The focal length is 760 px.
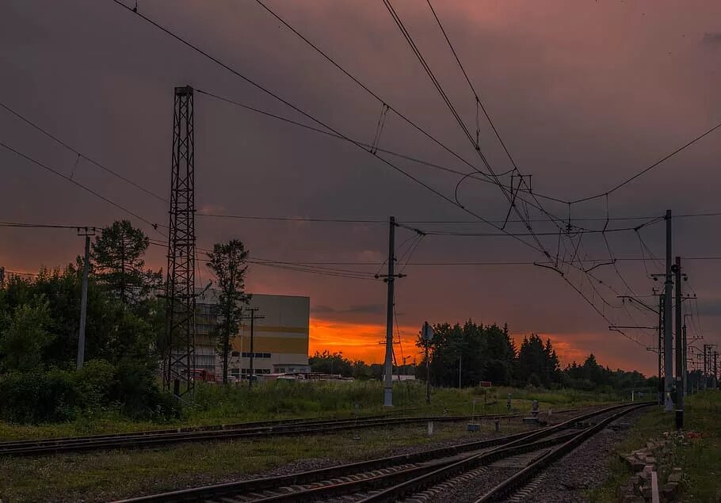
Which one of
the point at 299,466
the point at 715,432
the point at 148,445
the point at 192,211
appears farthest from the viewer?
the point at 192,211

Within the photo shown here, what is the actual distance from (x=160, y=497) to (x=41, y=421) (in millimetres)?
23249

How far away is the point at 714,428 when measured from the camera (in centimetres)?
3247

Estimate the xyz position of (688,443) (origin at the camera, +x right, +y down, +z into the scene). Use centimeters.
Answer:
(1113, 651, 2567)

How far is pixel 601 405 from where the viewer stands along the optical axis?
254ft

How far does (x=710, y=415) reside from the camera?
4175 centimetres

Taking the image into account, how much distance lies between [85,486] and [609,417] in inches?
1582

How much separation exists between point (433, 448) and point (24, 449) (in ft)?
41.5

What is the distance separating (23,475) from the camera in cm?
1705

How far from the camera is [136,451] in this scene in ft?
75.3

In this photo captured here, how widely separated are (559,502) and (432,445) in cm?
1116

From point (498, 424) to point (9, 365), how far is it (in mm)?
26302

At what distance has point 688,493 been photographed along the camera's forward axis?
15.1m

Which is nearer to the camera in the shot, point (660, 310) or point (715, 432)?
point (715, 432)

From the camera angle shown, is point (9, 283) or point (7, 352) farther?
point (9, 283)

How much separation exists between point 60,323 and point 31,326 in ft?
31.9

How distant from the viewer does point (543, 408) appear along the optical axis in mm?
63219

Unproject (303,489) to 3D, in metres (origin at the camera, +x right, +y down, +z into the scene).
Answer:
(-1.18, 4.91, 15.57)

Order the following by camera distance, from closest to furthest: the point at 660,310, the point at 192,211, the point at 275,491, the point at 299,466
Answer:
the point at 275,491
the point at 299,466
the point at 192,211
the point at 660,310

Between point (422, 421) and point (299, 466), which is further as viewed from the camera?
point (422, 421)

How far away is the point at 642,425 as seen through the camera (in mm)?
39656

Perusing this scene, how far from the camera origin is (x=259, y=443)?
25.6 meters

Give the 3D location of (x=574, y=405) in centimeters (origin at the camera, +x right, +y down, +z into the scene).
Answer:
(2031, 1470, 7188)
